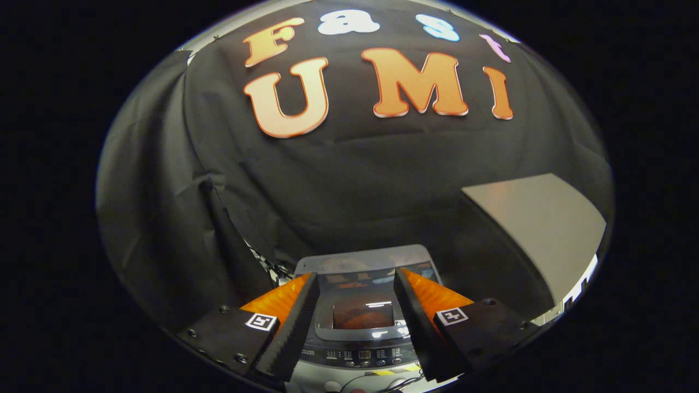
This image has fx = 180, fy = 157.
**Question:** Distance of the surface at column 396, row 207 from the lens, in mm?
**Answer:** 671 millimetres or so.

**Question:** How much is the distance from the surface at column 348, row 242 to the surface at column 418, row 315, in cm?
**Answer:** Looks like 69.7 centimetres.

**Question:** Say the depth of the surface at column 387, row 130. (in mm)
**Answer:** It's 541 millimetres away.

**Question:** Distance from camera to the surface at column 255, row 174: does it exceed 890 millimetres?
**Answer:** no

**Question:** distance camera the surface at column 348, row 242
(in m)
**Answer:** The surface at column 348, row 242 sits about 0.754 metres away.

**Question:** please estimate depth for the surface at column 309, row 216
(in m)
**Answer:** 0.689 metres from the camera.

